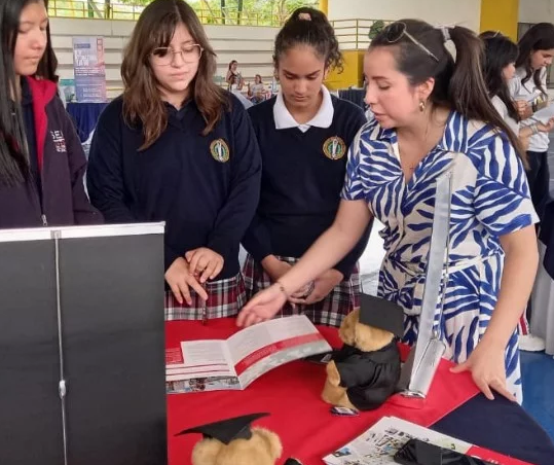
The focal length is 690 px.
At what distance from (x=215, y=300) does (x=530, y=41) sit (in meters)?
3.20

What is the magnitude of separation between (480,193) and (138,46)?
87cm

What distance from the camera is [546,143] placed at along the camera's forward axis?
4.20 m

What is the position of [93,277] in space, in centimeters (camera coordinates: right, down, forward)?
(-21, 5, 78)

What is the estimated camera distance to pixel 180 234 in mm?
1805

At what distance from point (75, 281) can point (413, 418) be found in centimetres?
64

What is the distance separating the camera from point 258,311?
59.4 inches

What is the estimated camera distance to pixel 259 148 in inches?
75.5

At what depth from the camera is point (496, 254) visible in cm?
155

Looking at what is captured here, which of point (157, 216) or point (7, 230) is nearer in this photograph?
point (7, 230)

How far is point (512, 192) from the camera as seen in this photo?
1.39m

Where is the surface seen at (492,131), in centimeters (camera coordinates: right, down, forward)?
(43, -21, 142)

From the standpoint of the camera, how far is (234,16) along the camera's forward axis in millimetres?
20680

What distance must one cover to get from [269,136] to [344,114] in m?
0.22

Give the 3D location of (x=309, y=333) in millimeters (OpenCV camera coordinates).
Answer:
(62, 197, 1372)

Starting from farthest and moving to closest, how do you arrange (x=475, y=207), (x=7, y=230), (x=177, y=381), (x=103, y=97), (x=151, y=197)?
(x=103, y=97)
(x=151, y=197)
(x=475, y=207)
(x=177, y=381)
(x=7, y=230)

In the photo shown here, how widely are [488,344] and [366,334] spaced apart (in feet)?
0.87

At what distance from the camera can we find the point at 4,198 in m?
1.32

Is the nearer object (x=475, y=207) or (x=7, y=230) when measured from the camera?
(x=7, y=230)

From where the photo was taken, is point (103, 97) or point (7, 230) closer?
point (7, 230)

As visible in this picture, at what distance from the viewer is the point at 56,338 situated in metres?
0.78

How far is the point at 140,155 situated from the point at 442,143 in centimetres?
76

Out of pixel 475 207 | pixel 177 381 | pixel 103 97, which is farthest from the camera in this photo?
pixel 103 97
